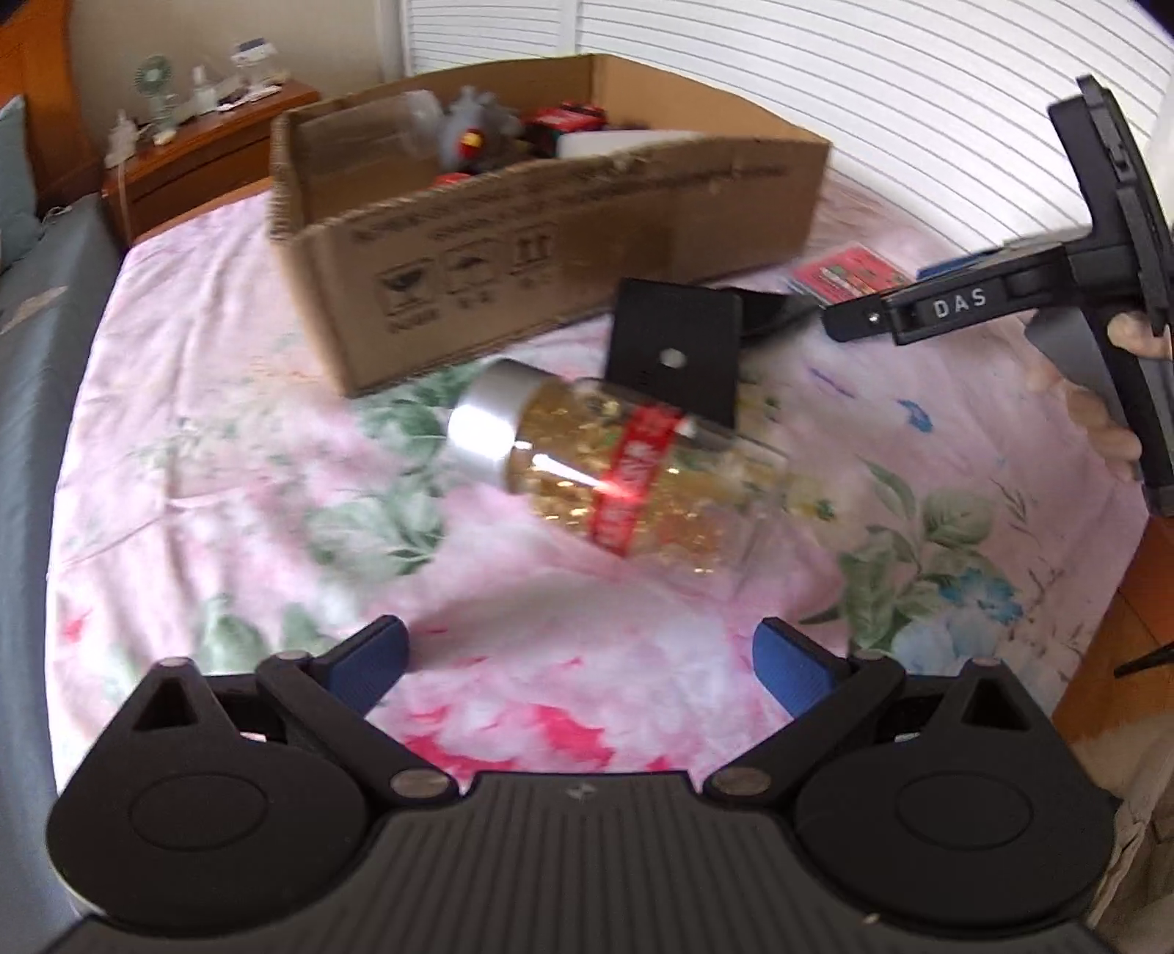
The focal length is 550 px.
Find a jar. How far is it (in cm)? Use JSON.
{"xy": [642, 478], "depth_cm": 14.0}
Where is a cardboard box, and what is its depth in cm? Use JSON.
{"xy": [405, 279], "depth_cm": 17.3}
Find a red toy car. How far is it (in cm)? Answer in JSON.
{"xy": [548, 124], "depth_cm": 28.8}
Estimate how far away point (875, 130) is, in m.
0.401
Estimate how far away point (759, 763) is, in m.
0.064
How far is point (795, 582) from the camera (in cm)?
16.5
